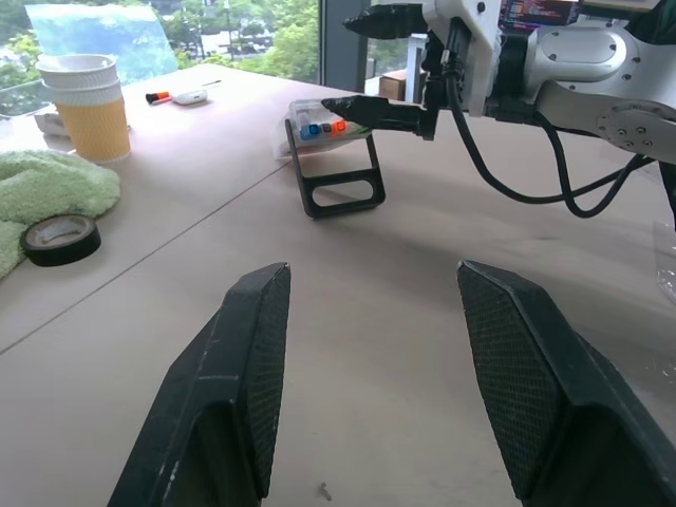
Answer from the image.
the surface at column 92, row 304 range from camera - 280 millimetres
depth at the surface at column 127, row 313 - 275 millimetres
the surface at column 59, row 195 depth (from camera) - 335 millimetres
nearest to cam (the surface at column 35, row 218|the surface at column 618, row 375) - the surface at column 618, row 375
